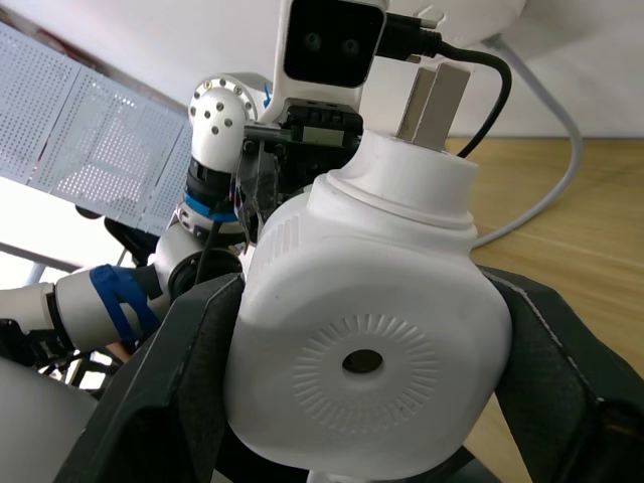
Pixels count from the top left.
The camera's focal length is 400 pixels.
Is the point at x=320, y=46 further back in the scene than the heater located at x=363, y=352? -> yes
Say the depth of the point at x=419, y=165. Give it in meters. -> 0.074 meters
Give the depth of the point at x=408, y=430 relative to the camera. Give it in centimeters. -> 8.6 centimeters
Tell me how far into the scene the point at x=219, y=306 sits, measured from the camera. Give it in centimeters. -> 8.2 centimeters
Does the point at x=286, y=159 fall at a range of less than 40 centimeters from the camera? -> yes
